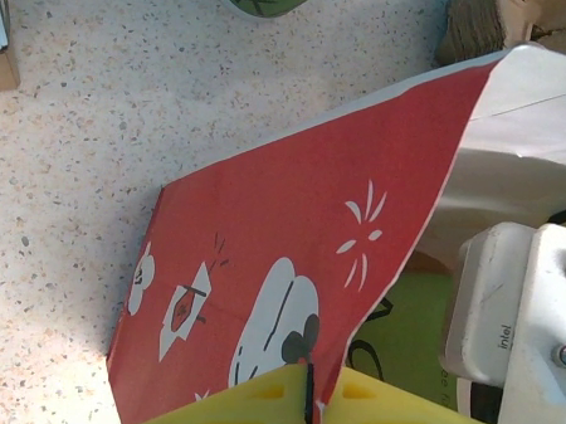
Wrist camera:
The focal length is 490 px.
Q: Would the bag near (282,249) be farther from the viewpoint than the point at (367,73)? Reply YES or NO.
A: NO.
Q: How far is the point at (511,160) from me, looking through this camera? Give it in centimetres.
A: Somewhere near 15.0 cm.
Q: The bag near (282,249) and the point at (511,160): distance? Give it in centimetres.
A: 8.4 cm or so.
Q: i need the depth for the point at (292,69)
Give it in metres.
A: 0.347 m, roughly.
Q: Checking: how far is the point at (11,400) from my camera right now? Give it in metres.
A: 0.272 m, roughly.
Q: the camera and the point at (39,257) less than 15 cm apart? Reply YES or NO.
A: NO.
